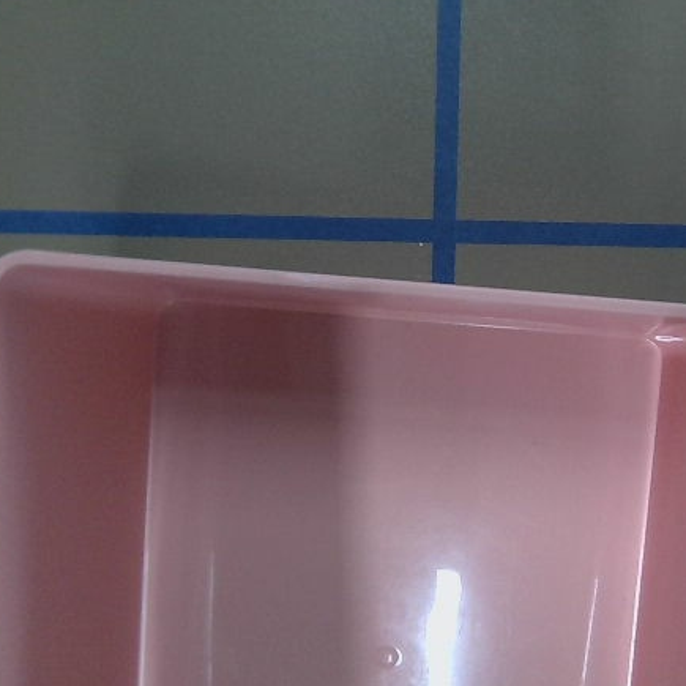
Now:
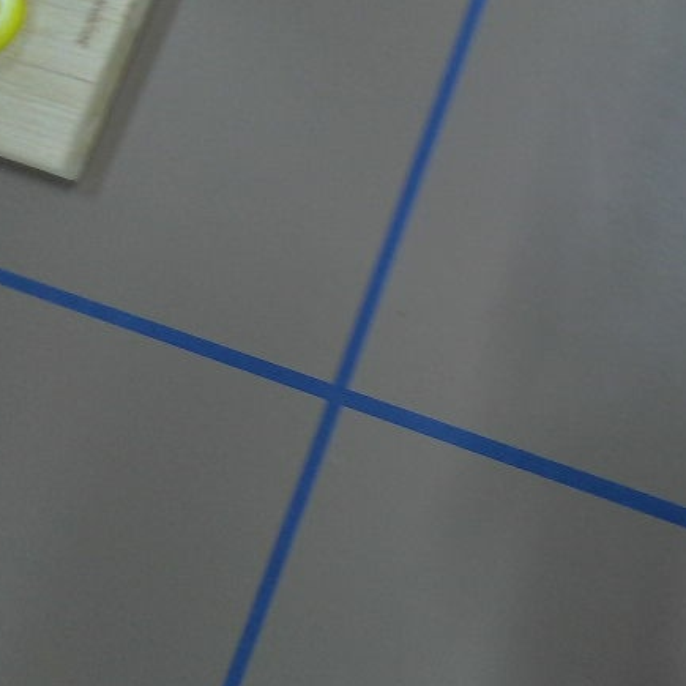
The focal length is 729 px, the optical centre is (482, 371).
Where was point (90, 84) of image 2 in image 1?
out of view
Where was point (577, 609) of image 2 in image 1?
out of view
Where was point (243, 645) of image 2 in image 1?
out of view
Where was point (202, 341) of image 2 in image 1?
out of view
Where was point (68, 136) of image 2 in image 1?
out of view
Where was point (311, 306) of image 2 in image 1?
out of view
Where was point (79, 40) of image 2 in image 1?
out of view
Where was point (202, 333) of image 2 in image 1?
out of view
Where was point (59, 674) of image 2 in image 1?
out of view
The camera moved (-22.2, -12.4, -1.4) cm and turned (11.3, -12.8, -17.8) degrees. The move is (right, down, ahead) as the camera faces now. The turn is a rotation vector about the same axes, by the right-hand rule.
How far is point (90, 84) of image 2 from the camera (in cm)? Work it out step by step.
Match in image 1: out of view, so can't triangulate
Depth by eye ≈ 48.1 cm
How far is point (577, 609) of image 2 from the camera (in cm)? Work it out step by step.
Match in image 1: out of view, so can't triangulate
Depth by eye ≈ 38.1 cm
